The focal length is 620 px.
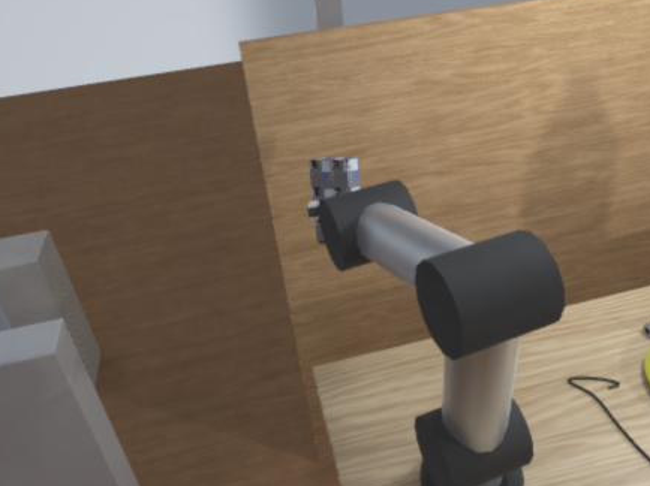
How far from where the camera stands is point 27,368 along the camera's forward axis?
1346 millimetres

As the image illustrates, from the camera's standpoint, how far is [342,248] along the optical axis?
0.864 metres

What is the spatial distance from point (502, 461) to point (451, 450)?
2.86 inches

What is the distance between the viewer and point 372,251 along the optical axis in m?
0.821

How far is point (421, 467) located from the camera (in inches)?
34.98

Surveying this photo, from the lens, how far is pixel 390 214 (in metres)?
0.822

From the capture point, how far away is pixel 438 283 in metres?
0.623

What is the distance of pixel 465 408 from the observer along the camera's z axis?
726mm

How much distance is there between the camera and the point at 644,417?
94.2 centimetres

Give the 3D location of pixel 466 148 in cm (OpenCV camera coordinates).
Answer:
(31.4, -20.9, 135.3)

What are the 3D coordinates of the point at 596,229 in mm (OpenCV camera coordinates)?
(700, -35, 1554)

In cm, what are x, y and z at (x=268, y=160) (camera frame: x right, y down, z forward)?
(-11.3, -16.9, 128.0)

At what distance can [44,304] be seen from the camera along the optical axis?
1.976 metres

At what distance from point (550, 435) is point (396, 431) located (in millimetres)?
237
